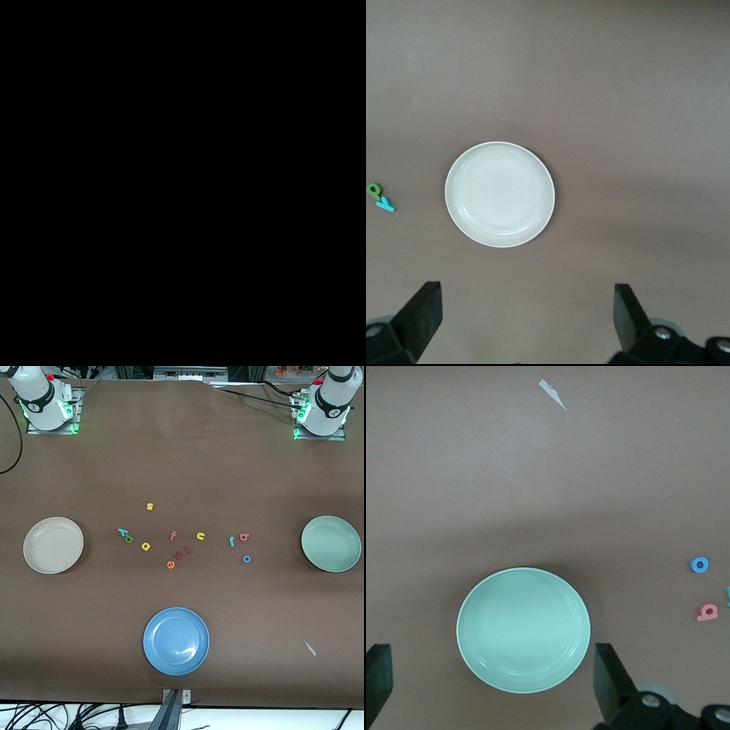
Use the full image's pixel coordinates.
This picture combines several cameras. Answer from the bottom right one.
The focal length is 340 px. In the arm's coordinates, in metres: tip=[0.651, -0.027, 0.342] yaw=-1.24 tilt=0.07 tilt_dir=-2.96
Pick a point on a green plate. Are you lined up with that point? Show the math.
Green plate: pixel (523, 630)
Where the gripper would land: (511, 527)
Error right in the picture ≈ 0.016 m
Error up in the picture ≈ -0.160 m
Picture right, in the arm's axes = (cos(yaw), sin(yaw)) = (cos(-1.24), sin(-1.24)) = (0.325, -0.946)
Picture up, in the arm's axes = (-sin(yaw), cos(yaw)) = (0.946, 0.325)
Move = error right * picture right + error up * picture up = 0.016 * (0.325, -0.946) + (-0.160) * (0.946, 0.325) = (-0.146, -0.067) m
Goal = tip + move = (0.651, -0.027) + (-0.146, -0.067) = (0.505, -0.094) m
Length of the move = sqrt((-0.146)^2 + (-0.067)^2) = 0.161 m
Lined up (within 0.02 m)? 0.161 >= 0.02, so no
